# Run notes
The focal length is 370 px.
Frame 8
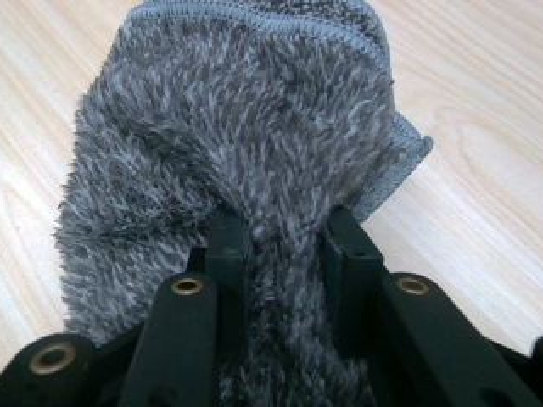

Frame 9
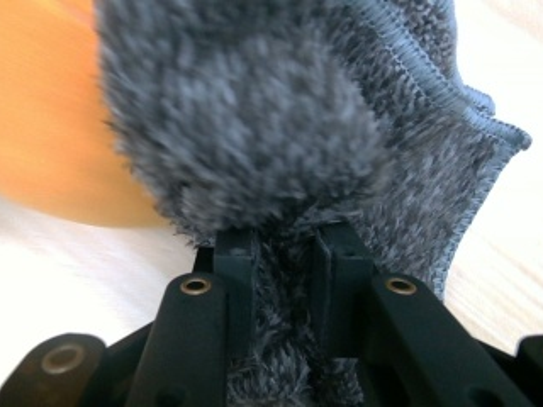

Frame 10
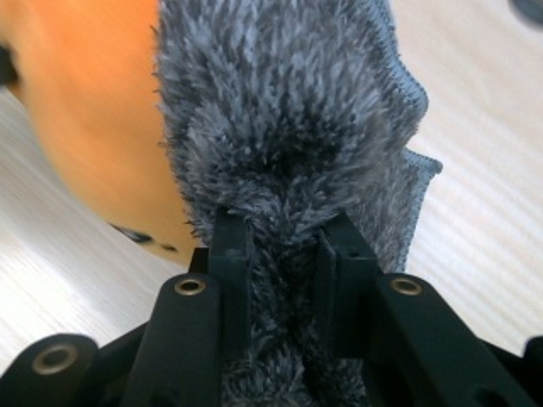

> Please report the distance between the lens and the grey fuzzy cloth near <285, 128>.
~8.3 centimeters
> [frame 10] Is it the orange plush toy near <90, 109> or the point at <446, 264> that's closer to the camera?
the orange plush toy near <90, 109>
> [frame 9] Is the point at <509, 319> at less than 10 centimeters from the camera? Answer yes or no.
no
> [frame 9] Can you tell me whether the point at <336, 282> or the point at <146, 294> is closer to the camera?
the point at <336, 282>
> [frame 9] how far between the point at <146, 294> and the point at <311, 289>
~8.7 centimeters
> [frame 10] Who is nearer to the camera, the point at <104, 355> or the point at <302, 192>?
the point at <104, 355>
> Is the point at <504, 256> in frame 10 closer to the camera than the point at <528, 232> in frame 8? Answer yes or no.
no
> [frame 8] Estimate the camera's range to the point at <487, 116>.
~19.9 centimeters
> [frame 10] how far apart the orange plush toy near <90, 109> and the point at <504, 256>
~23.3 centimeters
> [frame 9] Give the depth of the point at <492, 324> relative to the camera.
~17.0 centimeters
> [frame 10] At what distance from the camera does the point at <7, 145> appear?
~19.5 centimeters
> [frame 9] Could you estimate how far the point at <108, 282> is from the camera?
~14.6 centimeters
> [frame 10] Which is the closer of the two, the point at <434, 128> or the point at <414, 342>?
the point at <414, 342>
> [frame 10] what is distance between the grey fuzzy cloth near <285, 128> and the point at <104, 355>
~5.8 centimeters
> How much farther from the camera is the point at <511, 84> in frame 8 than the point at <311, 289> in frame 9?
11.8 centimeters
